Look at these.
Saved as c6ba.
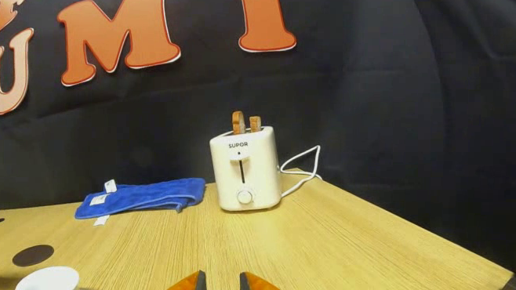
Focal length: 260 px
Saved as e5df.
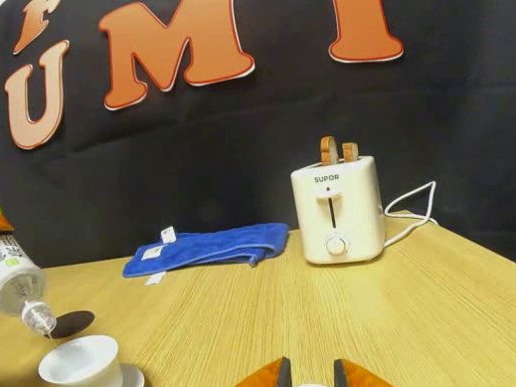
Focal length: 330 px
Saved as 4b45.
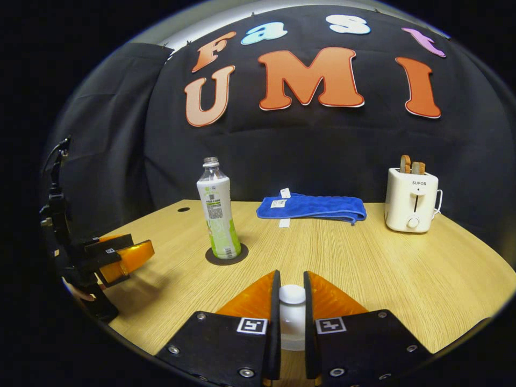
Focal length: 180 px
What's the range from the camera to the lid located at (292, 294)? About 10.5 cm from the camera.
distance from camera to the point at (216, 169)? I'd estimate 32.5 cm.
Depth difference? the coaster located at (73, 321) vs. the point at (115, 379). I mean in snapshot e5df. About 23.6 cm.
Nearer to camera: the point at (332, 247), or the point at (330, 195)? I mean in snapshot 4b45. The point at (332, 247), it seems.
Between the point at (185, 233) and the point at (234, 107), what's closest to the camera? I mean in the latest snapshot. The point at (185, 233) sits closer.
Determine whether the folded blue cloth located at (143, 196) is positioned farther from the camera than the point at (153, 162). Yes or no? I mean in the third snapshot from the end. no
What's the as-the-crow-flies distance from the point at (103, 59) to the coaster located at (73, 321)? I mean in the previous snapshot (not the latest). 72.0 cm
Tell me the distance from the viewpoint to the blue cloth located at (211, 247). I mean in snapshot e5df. Depth: 68.6 cm.
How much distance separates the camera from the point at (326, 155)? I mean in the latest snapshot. It's 61.3 cm away.
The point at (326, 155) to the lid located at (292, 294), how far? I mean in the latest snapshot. Around 61.5 cm.
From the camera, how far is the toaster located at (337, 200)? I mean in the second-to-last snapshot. That's 47.6 cm.
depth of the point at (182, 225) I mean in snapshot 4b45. It's about 58.4 cm away.
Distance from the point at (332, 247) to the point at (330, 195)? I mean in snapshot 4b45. Around 36.5 cm, point to point.
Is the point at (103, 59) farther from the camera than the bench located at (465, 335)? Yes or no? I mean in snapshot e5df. yes
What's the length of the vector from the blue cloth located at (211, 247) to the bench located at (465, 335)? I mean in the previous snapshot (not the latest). It comes to 54.7 cm.
